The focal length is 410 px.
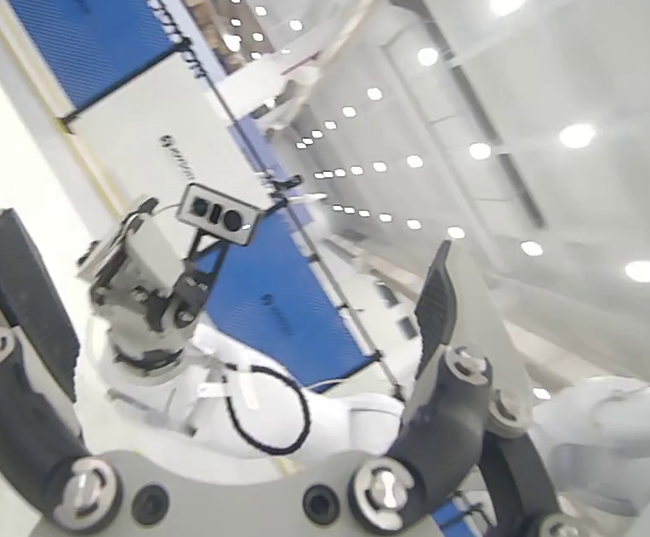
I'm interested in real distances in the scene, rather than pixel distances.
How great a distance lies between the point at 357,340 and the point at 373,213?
280.65 inches

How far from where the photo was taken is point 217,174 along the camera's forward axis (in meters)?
2.97

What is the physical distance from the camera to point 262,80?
8.89 m

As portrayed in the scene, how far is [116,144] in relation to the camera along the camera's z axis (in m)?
2.76

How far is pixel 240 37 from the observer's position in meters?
9.12

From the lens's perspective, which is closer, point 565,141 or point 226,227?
point 226,227

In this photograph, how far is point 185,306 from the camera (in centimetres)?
25.1

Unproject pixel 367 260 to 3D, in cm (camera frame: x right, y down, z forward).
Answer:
(83.9, -16.4, 845.9)

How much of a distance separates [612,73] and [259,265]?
578.5 centimetres

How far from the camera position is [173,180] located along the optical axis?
2.92 meters

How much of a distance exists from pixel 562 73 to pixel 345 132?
4493mm

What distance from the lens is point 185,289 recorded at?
0.24 meters

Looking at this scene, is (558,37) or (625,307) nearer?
(558,37)

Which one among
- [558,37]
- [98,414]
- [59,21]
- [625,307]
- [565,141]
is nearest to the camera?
[98,414]

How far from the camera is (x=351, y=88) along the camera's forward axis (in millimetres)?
9666

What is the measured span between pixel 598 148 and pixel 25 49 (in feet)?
24.80

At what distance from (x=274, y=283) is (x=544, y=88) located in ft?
19.69

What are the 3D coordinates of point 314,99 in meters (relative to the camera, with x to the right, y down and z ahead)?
(-0.218, -4.121, 9.755)

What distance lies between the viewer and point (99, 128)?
2.70 m

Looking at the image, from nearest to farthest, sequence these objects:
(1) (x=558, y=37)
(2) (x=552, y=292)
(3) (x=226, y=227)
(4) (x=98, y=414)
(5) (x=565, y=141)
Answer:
(3) (x=226, y=227) < (4) (x=98, y=414) < (1) (x=558, y=37) < (5) (x=565, y=141) < (2) (x=552, y=292)

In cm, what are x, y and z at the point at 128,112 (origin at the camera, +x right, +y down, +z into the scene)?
(-143.7, -114.6, 270.5)

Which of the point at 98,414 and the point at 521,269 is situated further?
the point at 521,269

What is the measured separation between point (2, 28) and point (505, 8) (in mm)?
6944
